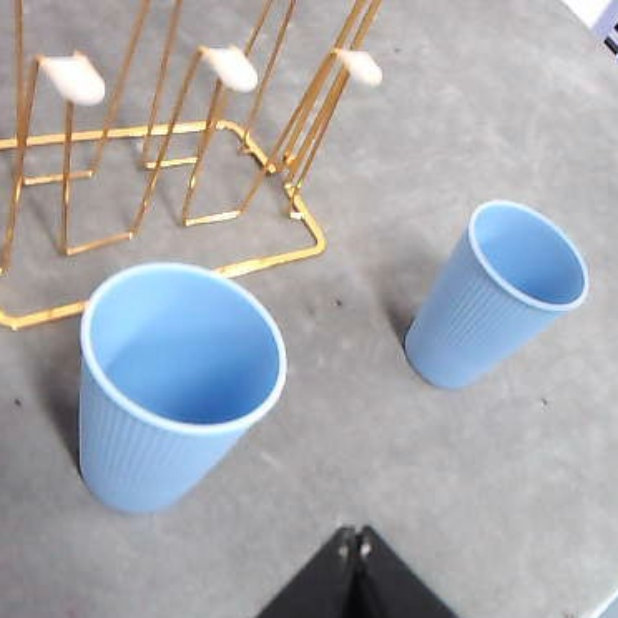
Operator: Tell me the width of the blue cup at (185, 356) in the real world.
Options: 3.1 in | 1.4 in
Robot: 3.1 in
